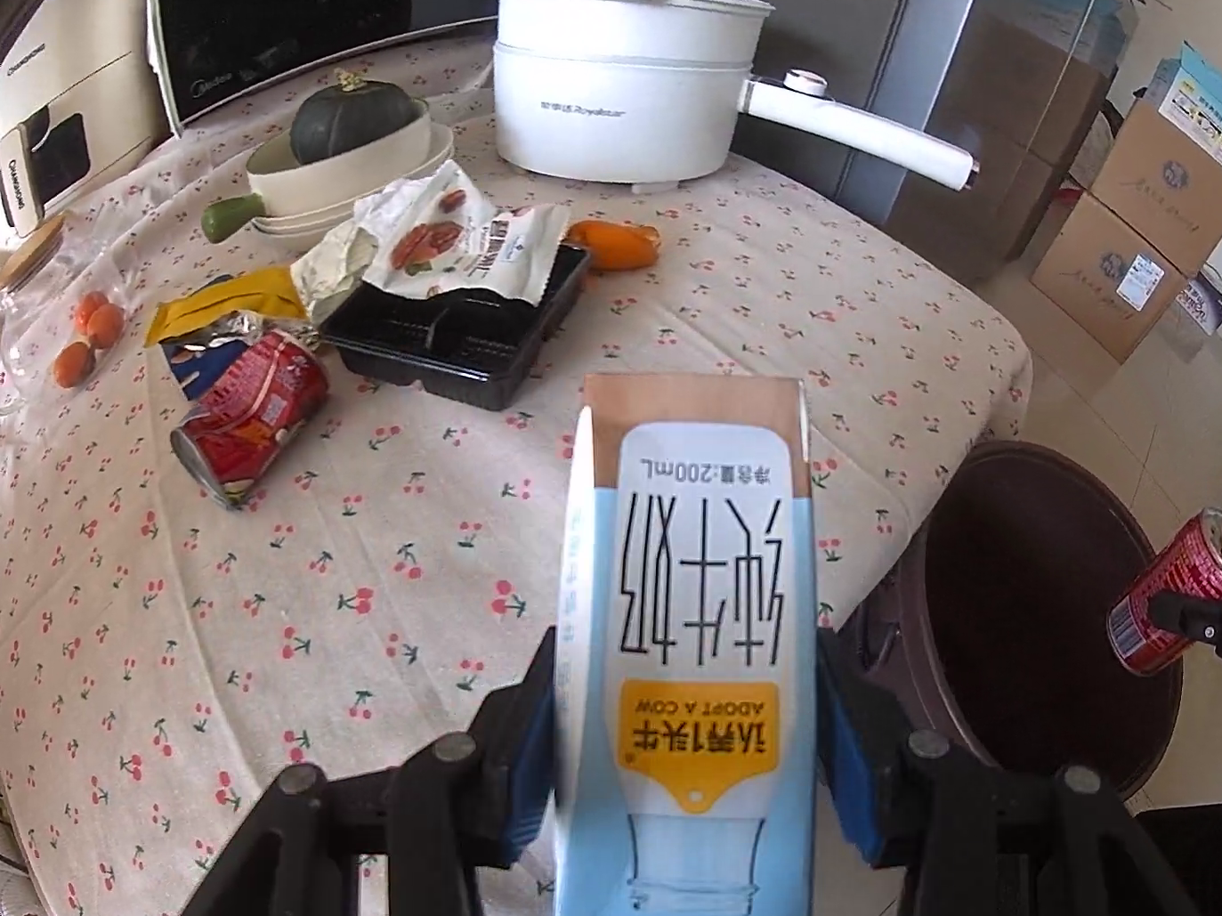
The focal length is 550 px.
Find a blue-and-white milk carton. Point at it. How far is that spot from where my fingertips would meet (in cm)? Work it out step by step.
Where the fingertips would meet: pixel (687, 648), depth ≈ 13.1 cm
Blue-and-white milk carton: pixel (690, 658), depth ≈ 9.4 cm
Ahead = object depth − fingertip depth = 9.4 − 13.1 = -3.7 cm
Right of the fingertips ≈ 0.1 cm
Down from the fingertips ≈ -0.8 cm
Total distance = √(ahead² + right² + down²) = √((-3.7)² + 0.1² + (-0.8)²) = 3.8 cm
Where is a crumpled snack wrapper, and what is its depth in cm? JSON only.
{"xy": [444, 243], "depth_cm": 25.4}
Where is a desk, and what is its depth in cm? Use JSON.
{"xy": [355, 525], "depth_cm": 21.0}
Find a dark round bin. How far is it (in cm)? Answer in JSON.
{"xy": [1051, 621], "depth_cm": 40.5}
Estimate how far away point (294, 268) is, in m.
0.220
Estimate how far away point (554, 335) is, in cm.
28.0
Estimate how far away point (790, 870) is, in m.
0.080
